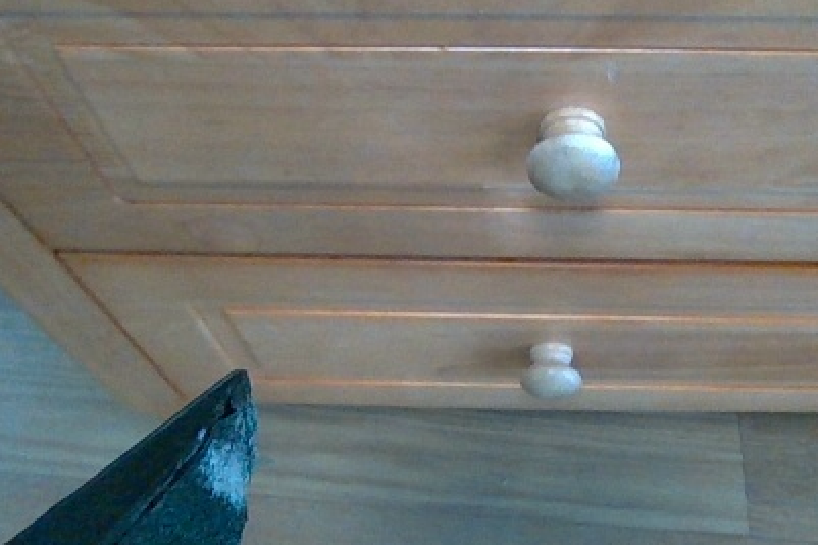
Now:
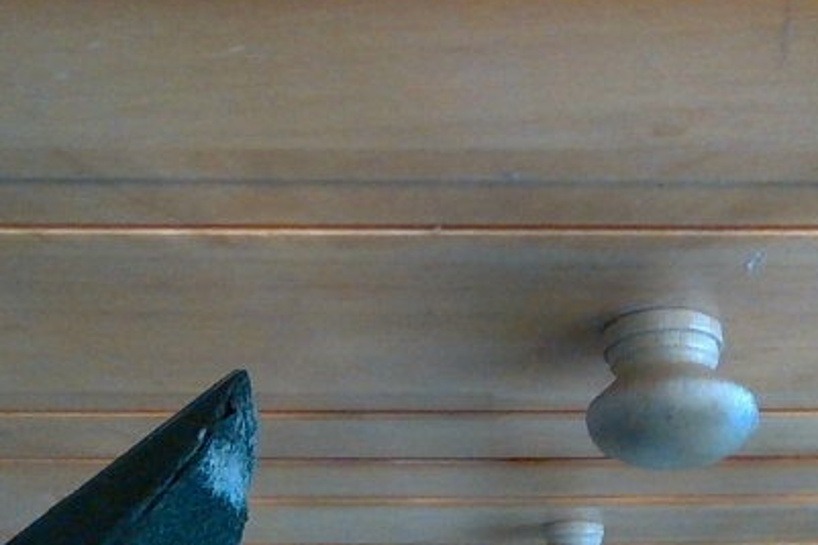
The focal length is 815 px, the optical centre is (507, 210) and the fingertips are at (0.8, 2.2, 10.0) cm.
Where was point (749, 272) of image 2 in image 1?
[609, 79]
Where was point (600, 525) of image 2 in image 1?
[570, 346]
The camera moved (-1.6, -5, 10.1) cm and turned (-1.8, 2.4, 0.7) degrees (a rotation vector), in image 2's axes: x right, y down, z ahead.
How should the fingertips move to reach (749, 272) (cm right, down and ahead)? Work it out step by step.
Match in image 1: (609, 79)
Lens distortion: small
Corrected for the turn = (609, 79) rotated by (1.8, -2.4, -0.7) degrees = (573, 52)
Parallax in y = 52 − 272 = -220 px
Pixels from centre = 52 − 210 = -158 px
Depth = (focal length × move down − pixels from centre × move ahead) / parallax = (815 × (-5) − (-158) × 10.1) / (-220) = (-4075 − (-1595.8)) / (-220) = -2479.2 / (-220) = 11.3 cm
Right of the camera = (x − centre x) × depth / focal length = (749 − 507) × 11.3 / 815 = 3.4 cm
Down from the camera = (y − centre y) × depth / focal length = (272 − 210) × 11.3 / 815 = 0.9 cm
From the fingertips = (right, down, depth) − fingertips = (3.4, 0.9, 11.3) − (0.8, 2.2, 10.0) = (2.6, -1.3, 1.3) cm
Between the fingers? no
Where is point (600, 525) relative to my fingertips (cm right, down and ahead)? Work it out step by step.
Match in image 1: (570, 346)
Lens distortion: small
Corrected for the turn = (570, 346) rotated by (1.8, -2.4, -0.7) degrees = (537, 319)
Parallax in y = 319 − 525 = -206 px
Pixels from centre = 319 − 210 = 109 px
Depth = (focal length × move down − pixels from centre × move ahead) / parallax = (815 × (-5) − 109 × 10.1) / (-206) = (-4075 − 1100.9) / (-206) = -5175.9 / (-206) = 25.1 cm
Right of the camera = (x − centre x) × depth / focal length = (600 − 507) × 25.1 / 815 = 2.9 cm
Down from the camera = (y − centre y) × depth / focal length = (525 − 210) × 25.1 / 815 = 9.7 cm
From the fingertips = (right, down, depth) − fingertips = (2.9, 9.7, 25.1) − (0.8, 2.2, 10.0) = (2.1, 7.5, 15.1) cm
Between the fingers? no
